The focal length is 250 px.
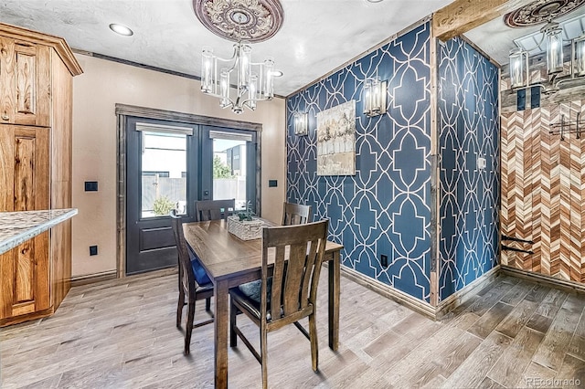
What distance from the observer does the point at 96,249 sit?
3.08 meters

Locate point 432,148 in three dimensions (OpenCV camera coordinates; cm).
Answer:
(127, -42, 229)

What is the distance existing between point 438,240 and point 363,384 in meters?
1.38

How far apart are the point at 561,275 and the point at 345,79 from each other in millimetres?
3395

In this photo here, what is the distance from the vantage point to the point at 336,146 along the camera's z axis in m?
3.39

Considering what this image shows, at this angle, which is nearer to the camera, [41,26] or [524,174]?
[41,26]

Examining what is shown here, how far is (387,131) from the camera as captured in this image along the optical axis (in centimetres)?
272

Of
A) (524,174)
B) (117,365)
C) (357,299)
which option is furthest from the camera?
(524,174)

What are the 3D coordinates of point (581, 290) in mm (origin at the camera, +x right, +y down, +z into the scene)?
(3123, 1041, 2738)

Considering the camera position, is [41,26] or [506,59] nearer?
[41,26]

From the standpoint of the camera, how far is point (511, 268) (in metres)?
3.27

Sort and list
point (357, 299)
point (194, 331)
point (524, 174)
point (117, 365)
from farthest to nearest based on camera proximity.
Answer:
point (524, 174) > point (357, 299) > point (194, 331) > point (117, 365)

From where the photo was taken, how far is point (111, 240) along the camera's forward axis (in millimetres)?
3164

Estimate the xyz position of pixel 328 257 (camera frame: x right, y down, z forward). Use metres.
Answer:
(0.26, 0.45, 1.81)

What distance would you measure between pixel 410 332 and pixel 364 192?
1.50 m

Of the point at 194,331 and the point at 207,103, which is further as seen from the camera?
the point at 207,103

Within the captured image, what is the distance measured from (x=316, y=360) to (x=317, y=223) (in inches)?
37.2

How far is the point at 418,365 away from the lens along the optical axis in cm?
172

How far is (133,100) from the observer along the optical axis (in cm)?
323

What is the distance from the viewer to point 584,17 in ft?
7.45

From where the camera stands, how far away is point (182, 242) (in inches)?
69.8

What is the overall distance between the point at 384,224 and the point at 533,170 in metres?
2.04

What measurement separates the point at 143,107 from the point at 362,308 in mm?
3532
